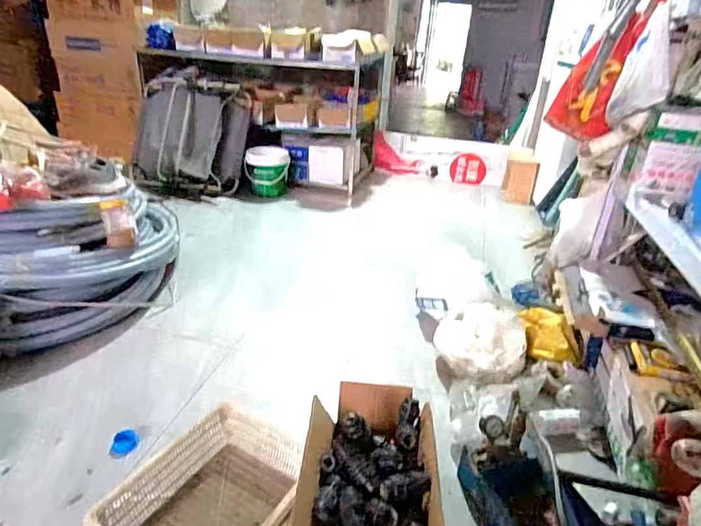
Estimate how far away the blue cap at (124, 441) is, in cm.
119.0
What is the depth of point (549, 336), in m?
1.50
